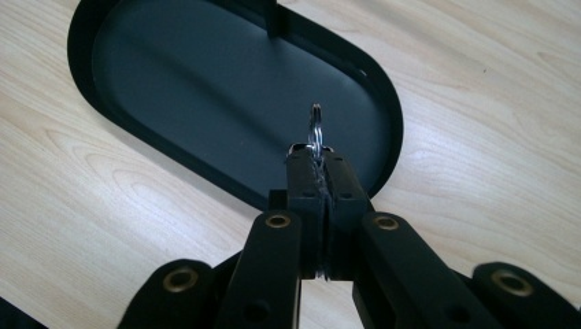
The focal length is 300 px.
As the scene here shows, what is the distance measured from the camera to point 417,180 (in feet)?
0.847

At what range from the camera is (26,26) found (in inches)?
11.08

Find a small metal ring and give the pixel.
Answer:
(315, 129)

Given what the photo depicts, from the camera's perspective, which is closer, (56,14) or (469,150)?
(469,150)

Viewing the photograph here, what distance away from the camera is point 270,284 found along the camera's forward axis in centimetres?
5.5

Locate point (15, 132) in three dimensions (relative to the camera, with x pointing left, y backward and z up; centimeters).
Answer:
(25.0, -27.0, 2.9)

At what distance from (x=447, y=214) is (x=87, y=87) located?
0.332 meters

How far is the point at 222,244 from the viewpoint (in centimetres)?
25.5

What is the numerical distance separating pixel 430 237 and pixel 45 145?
1.152 ft

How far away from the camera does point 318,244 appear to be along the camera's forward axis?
0.272 ft

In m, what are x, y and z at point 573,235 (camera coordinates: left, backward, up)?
(-0.240, -0.251, -0.060)

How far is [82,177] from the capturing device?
26.4 centimetres

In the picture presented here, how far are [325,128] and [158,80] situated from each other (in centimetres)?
15.9

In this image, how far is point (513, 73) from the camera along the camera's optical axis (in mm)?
267

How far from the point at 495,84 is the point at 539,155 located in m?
0.073

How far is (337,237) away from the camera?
81 mm
